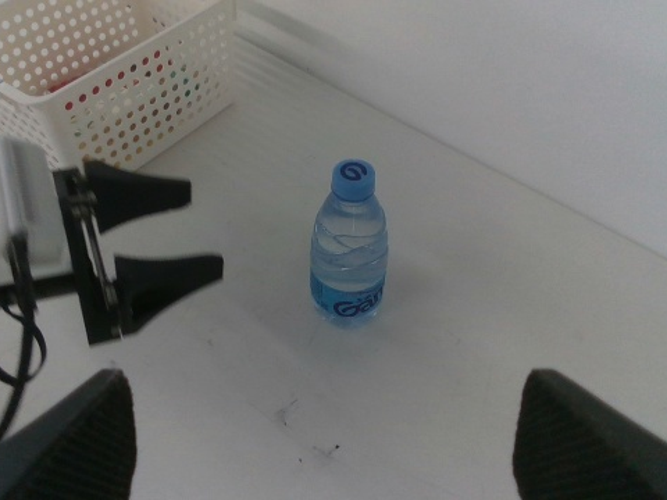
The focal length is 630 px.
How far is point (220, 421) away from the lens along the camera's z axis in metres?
0.493

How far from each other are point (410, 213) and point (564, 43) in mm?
207

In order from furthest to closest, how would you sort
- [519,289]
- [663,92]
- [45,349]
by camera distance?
[519,289]
[663,92]
[45,349]

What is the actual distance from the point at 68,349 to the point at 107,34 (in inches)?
16.34

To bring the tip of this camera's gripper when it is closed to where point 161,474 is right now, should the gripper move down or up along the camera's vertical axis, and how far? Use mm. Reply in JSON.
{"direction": "down", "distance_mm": 135}

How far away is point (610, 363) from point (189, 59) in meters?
0.497

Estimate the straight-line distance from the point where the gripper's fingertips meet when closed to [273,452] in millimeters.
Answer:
383

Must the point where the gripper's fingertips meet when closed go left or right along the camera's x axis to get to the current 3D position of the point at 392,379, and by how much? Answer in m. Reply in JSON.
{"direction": "right", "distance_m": 0.051}

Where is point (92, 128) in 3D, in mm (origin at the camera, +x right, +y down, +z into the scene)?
(-233, -118, 594)

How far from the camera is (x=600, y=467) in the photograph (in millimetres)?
92

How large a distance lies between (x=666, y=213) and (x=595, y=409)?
0.574 meters

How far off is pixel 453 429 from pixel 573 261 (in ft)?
0.728

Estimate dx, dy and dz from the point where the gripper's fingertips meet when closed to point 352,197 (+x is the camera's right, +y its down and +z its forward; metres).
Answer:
(0.015, -0.070, 0.332)

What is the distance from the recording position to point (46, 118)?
0.541m

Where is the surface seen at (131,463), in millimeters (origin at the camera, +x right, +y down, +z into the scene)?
(-37, 39, 114)

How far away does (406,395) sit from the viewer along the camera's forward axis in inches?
20.39

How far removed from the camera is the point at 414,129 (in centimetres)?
74.8

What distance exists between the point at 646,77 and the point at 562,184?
14.3 cm

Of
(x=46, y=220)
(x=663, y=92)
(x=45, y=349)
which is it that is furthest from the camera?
(x=663, y=92)

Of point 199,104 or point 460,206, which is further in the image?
point 199,104

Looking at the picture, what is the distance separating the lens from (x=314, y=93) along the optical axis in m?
0.788

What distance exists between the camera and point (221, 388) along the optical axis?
51.2 cm

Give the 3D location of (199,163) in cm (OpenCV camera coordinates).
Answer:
(-15.0, -9.8, 69.6)

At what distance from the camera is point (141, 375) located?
516 millimetres

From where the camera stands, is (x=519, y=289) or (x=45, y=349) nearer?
(x=45, y=349)

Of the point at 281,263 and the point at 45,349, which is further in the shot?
the point at 281,263

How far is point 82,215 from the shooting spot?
36.5 centimetres
